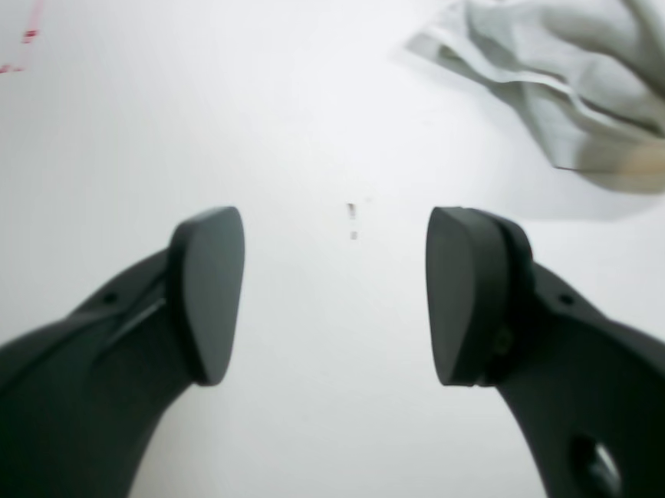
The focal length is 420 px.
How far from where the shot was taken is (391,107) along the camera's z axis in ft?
0.842

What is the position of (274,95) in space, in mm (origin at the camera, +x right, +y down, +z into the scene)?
(-37, -100, 275)

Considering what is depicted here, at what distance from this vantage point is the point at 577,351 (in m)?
0.069

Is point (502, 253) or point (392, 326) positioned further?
point (392, 326)

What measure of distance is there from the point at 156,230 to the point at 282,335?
0.327 feet

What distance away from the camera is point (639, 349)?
0.196 ft

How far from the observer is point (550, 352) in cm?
7.5

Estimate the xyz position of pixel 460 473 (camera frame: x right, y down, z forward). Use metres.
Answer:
(0.053, 0.093, 0.168)

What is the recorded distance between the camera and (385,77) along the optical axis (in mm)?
268

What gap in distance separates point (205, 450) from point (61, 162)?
0.681 feet

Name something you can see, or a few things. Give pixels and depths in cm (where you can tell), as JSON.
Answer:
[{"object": "large smooth white tabletop", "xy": [276, 133], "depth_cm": 26.1}, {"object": "crumpled white cotton t-shirt", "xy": [643, 80]}]

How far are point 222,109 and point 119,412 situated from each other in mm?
238

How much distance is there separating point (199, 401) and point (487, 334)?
0.520 feet

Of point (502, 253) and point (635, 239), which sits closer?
point (502, 253)

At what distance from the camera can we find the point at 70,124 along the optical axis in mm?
288

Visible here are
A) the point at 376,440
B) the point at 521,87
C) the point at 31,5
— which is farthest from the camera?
the point at 31,5

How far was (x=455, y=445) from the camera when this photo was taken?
0.567ft

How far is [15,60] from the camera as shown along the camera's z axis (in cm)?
32.6
